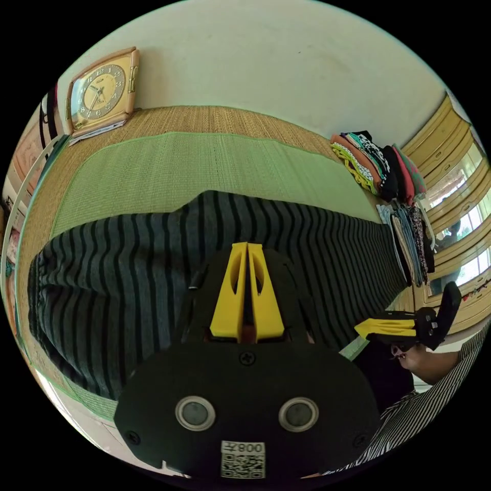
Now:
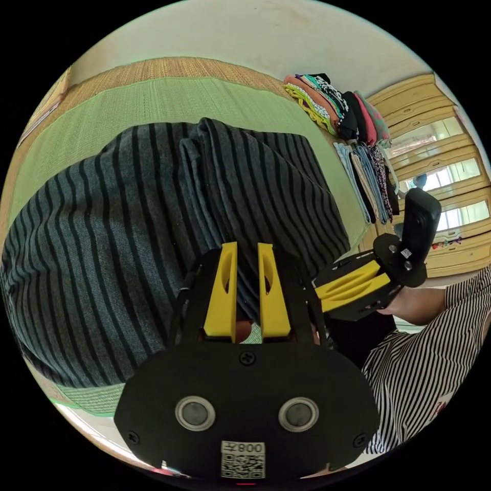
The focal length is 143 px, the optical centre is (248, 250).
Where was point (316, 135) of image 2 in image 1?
[361, 198]
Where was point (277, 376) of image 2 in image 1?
on the gripper
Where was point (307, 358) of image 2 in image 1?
on the gripper
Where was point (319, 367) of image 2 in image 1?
on the gripper
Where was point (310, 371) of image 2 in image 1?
on the gripper
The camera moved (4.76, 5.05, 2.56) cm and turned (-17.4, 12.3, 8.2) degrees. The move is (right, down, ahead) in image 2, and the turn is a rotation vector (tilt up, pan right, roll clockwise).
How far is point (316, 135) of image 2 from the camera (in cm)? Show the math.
Match in image 1: (361, 198)
Lens distortion: too large to triangulate
Estimated depth ≈ 44.5 cm
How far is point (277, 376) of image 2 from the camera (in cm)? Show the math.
Match in image 1: it moves with the camera, so can't triangulate
Estimated depth ≈ 4.0 cm
